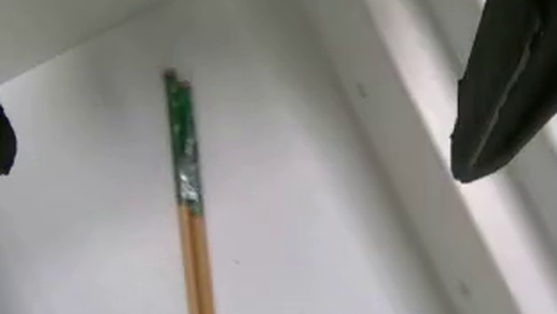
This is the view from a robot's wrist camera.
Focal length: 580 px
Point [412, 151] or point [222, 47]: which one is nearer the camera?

point [412, 151]

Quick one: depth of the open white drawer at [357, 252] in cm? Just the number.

32.6

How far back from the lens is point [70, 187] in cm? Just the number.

30.9

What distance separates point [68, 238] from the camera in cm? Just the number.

30.9

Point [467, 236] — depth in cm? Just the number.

21.0

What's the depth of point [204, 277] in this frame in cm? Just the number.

31.6

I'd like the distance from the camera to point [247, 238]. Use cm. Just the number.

32.0

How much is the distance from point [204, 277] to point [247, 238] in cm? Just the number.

3.1

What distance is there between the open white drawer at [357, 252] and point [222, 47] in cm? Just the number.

13.7

